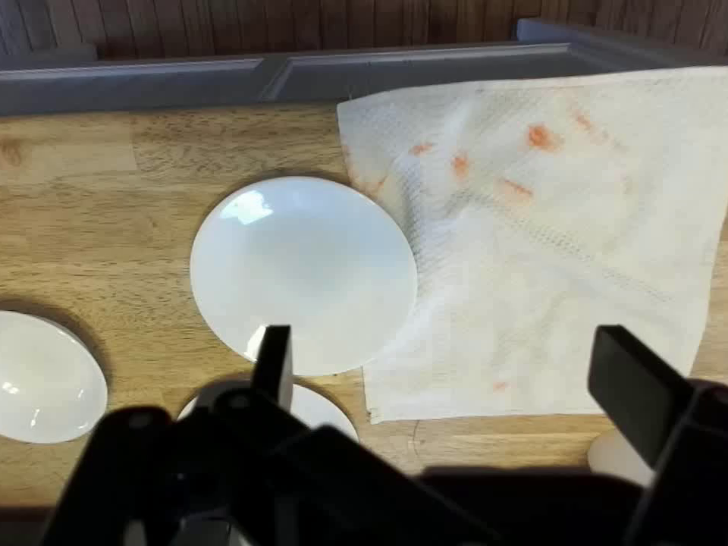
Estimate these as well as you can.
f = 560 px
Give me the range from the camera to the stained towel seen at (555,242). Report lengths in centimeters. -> The depth is 41.9cm.
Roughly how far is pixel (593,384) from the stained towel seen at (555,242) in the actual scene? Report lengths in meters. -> Approximately 0.273m.
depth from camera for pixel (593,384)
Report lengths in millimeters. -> Close to 163mm.
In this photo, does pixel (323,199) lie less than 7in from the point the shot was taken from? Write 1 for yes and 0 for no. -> 0
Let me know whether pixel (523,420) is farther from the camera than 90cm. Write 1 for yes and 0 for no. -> 0
